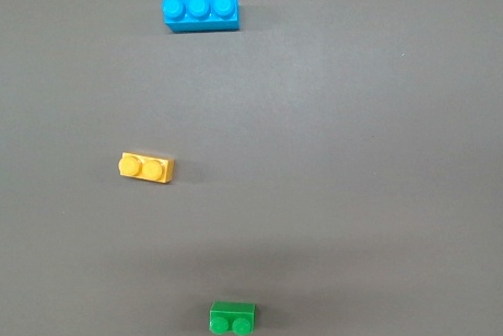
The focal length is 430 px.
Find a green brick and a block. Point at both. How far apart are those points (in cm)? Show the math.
Green brick: at (235, 317), depth ≈ 59.8 cm
Block: at (198, 13), depth ≈ 52.9 cm
Difference in the image plane ≈ 40.0 cm
Depth difference = 59.8 - 52.9 = 6.9 cm
Total distance = sqrt(difference in the image plane^2 + depth difference^2) = sqrt(40.0^2 + 6.9^2) = 40.6 cm
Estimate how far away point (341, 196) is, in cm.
61.3
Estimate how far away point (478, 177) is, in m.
0.608
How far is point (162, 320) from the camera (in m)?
0.646
